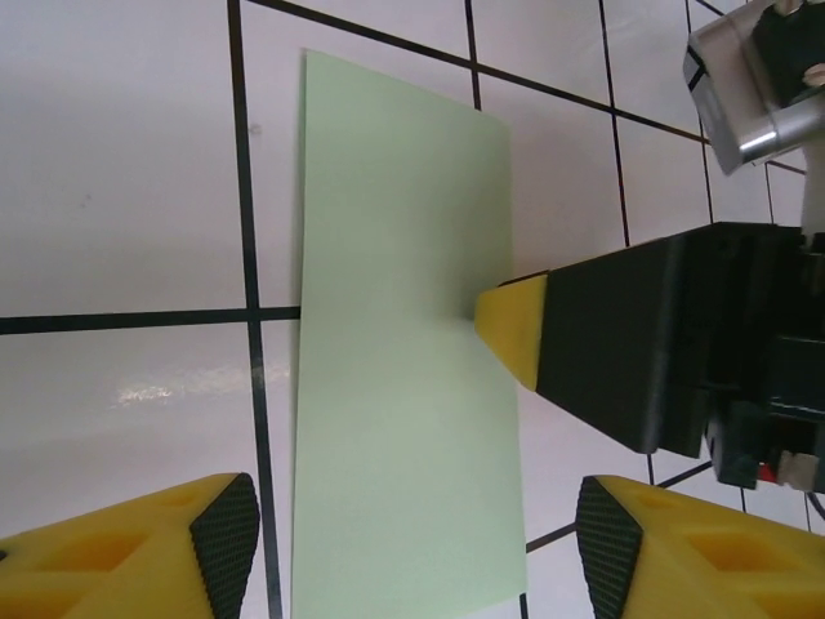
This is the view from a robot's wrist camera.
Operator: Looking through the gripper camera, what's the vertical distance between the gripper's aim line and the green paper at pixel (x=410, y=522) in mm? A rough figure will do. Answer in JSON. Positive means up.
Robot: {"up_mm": -71}
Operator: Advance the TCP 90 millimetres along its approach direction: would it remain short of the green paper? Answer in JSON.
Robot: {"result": false}
